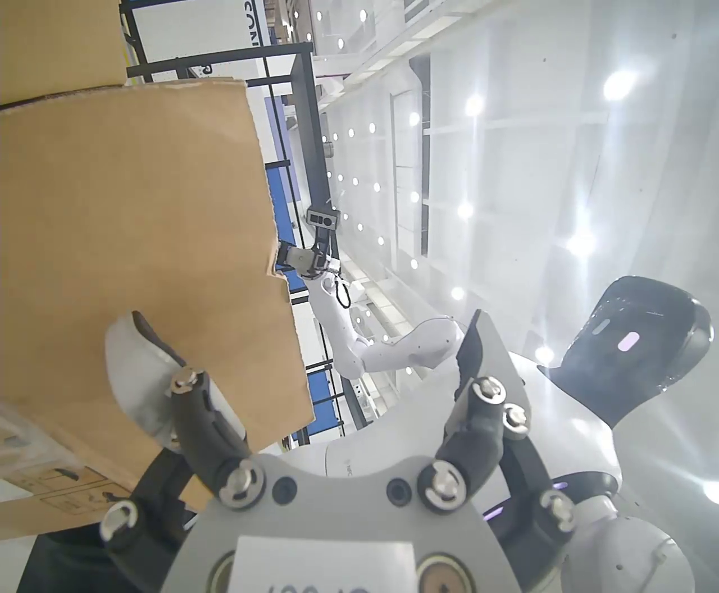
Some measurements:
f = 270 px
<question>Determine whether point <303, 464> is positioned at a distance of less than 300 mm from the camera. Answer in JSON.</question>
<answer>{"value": false}</answer>
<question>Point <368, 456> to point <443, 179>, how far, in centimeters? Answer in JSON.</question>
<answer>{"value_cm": 524.0}</answer>
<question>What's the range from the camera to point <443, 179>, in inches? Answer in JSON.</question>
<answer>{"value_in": 186.8}</answer>
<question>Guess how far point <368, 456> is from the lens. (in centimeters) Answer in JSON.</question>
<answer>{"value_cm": 44.5}</answer>
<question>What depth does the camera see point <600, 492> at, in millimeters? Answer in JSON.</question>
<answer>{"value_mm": 323}</answer>
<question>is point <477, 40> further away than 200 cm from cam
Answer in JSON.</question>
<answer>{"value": true}</answer>
